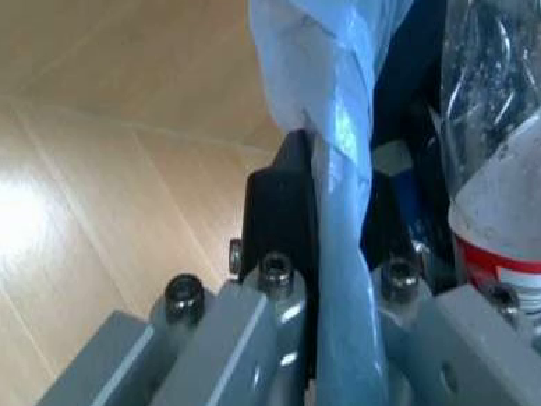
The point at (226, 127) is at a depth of 87.6 centimetres.
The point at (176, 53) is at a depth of 87.0 centimetres.
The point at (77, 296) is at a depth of 78.5 centimetres.
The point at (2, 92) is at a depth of 78.8 centimetres.
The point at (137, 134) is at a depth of 83.9 centimetres.
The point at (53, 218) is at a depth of 79.0 centimetres.
